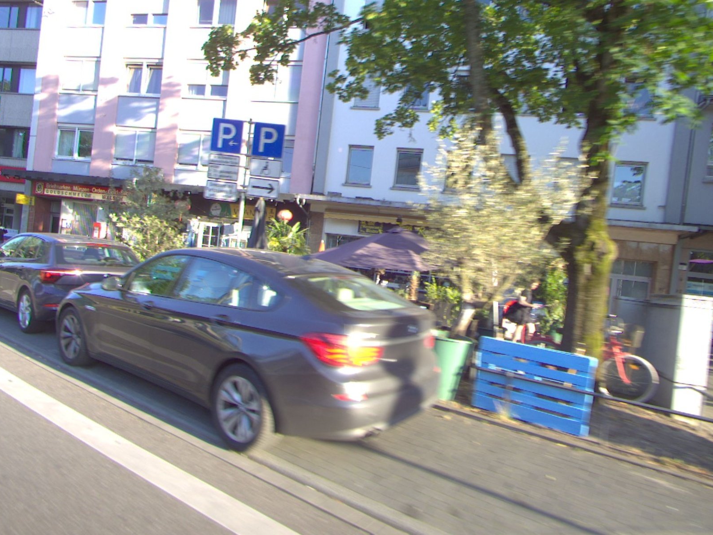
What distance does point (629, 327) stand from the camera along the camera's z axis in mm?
6403

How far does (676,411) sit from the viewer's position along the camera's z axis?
537 cm

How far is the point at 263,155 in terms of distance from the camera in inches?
314

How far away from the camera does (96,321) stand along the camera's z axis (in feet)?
16.5

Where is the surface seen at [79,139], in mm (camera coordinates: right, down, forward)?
(-12732, -5682, 21279)

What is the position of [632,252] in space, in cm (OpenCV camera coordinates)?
(949, -51, 1459)

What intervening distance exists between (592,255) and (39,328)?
7.78m

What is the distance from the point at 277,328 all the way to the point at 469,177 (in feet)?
9.22

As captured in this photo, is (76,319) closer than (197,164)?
Yes

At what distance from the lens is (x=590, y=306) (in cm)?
537

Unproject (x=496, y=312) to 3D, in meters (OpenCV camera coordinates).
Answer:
(2.19, 0.67, 6.73)

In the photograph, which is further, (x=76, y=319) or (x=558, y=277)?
(x=558, y=277)

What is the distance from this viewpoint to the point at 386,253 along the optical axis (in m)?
6.99

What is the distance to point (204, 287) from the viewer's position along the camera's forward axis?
4.44 meters

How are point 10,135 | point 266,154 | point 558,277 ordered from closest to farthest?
point 266,154
point 558,277
point 10,135

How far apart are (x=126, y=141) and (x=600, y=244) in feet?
68.0

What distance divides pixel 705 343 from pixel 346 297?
472cm

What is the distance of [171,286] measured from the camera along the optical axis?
4.37m

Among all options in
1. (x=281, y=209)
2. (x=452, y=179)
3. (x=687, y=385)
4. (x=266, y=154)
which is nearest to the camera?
(x=452, y=179)

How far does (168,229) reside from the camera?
31.3 ft

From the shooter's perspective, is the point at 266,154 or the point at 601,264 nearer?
the point at 601,264

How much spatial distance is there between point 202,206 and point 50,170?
8.15m

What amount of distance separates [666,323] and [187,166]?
61.3ft
